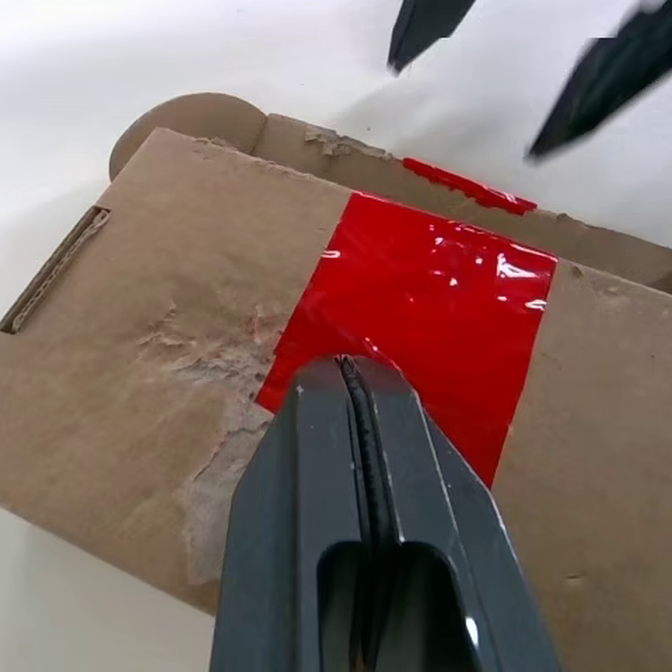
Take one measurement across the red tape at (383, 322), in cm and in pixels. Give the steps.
True span ~ 4.5 cm
Opposite edges: (302, 295), (526, 370)
Apparent span = sqrt((526 - 302)**2 + (370 - 295)**2) = 236 px
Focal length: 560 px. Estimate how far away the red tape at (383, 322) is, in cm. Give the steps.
Distance from the camera = focal length * true span / apparent span = 560 * 4.5 / 236 = 10.7 cm
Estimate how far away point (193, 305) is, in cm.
11.2
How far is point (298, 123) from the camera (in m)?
0.182
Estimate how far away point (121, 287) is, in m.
0.114
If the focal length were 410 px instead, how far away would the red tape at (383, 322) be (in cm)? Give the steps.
Distance from the camera = focal length * true span / apparent span = 410 * 4.5 / 236 = 7.8 cm
